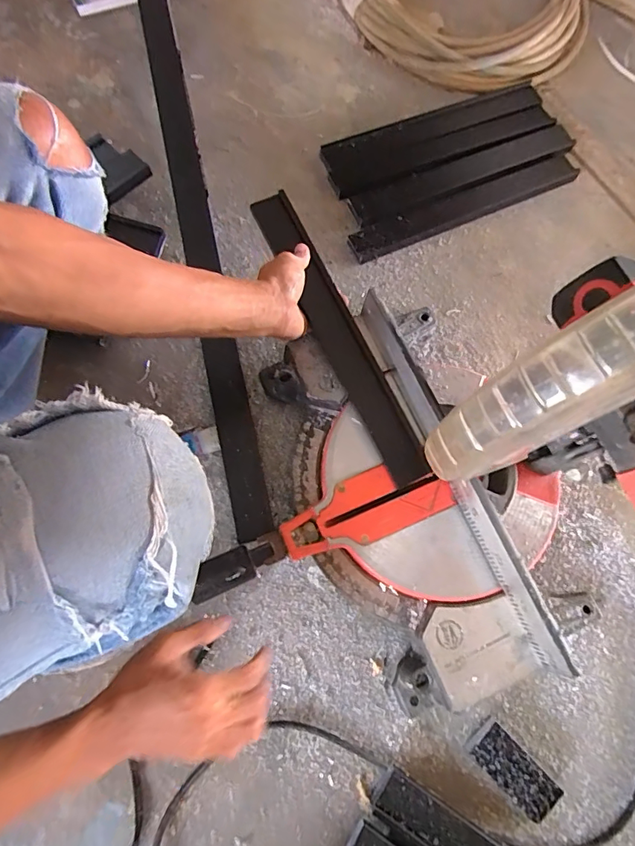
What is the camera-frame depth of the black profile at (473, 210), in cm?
73.7
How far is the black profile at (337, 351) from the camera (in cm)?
55.9
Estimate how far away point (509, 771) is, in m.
0.507
